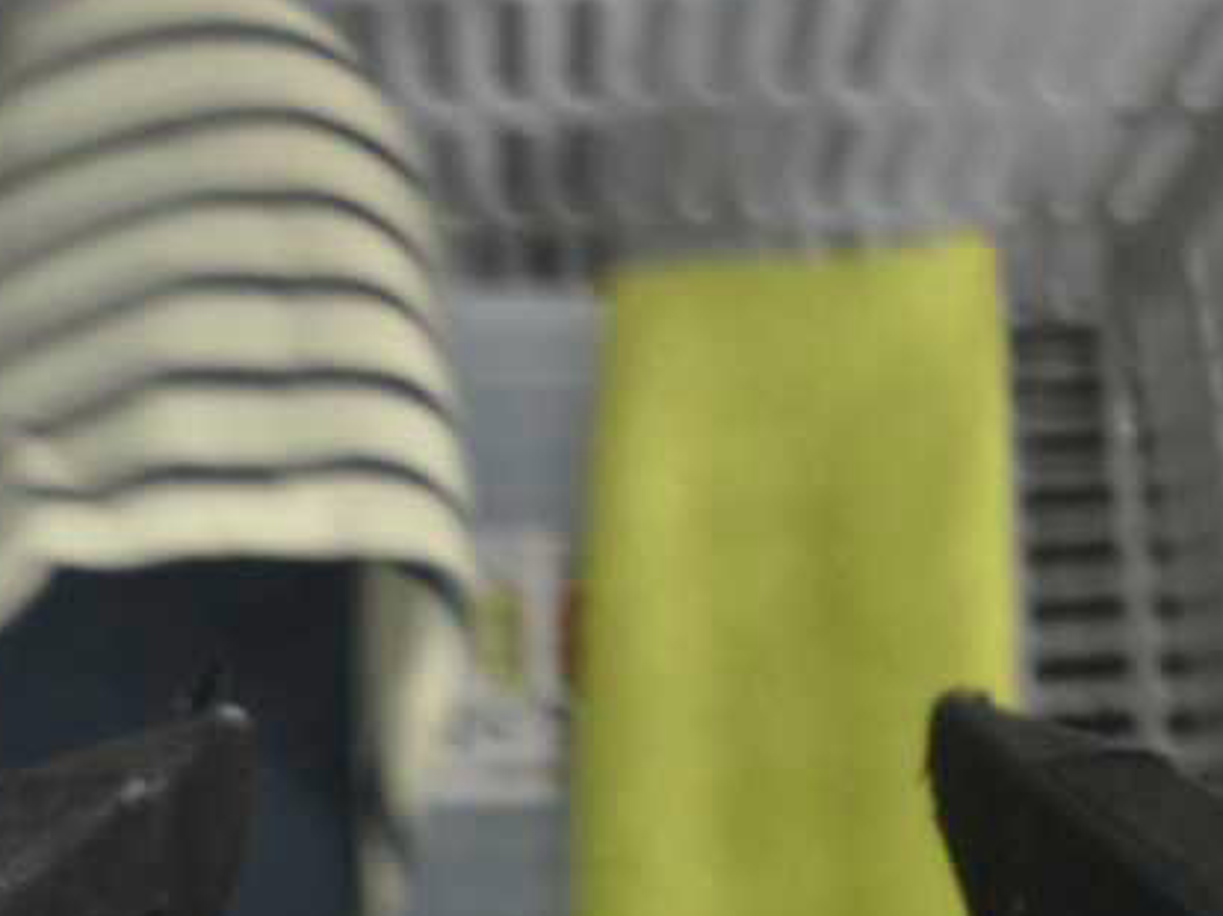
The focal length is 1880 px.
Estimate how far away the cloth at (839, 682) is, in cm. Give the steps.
Real size ~ 7.7 cm
Endpoints: (571, 682), (1020, 682)
Size in pixels = 1020 - 571 = 449 px
Distance from the camera = focal length * real size / size in pixels = 1880 * 7.7 / 449 = 32.2 cm
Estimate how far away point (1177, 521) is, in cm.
42.6
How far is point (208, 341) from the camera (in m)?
0.31
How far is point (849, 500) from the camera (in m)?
0.33
